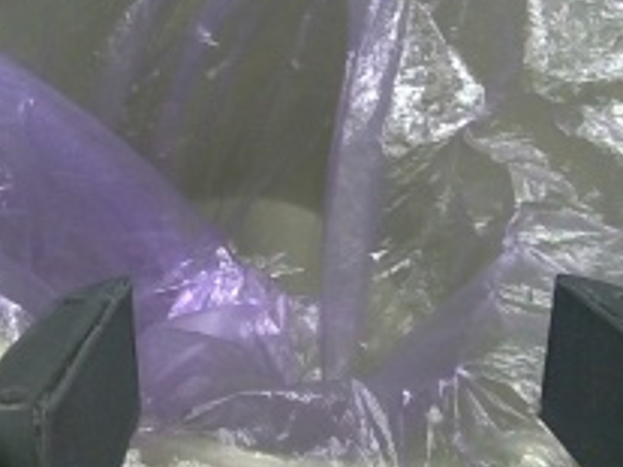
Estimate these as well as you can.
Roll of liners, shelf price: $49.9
### Can you see whether the spot at pixel <431, 423> or the translucent purple plastic bag at <368, 134> is farther from the camera?
translucent purple plastic bag at <368, 134>

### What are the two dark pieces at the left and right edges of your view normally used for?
They are gripper fingers, normally used for grasping and holding objects.

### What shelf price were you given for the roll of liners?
The shelf price given is $49.9.

### The spot at pixel <413, 411> vs the spot at pixel <495, 64>: is the first one farther from the camera? (yes/no)
No.

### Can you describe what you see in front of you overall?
Thin, see-through plastic film with a purple tint fills most of the view, crumpled and shiny where it catches the light. Behind it is a dull greyish-olive surface. Two dark gripper fingers reach in from the lower left and right edges.

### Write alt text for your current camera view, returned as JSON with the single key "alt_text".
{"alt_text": "Close-up of crumpled, translucent purple plastic film between two dark gripper fingers"}

